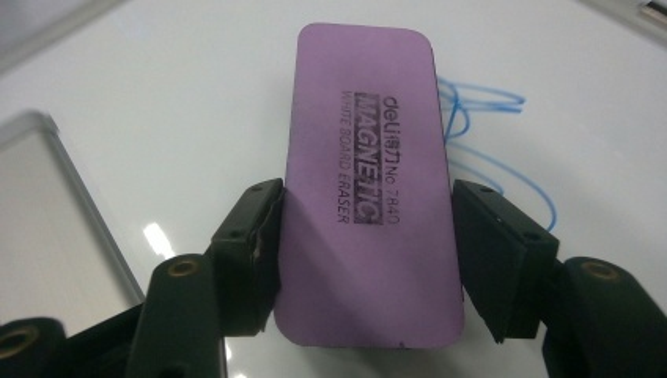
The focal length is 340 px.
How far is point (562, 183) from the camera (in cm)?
13.1
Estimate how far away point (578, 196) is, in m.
0.13
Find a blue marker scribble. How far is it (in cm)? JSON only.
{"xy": [505, 103], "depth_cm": 14.7}
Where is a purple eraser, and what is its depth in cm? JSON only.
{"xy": [368, 295], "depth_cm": 8.5}
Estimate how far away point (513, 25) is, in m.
0.16
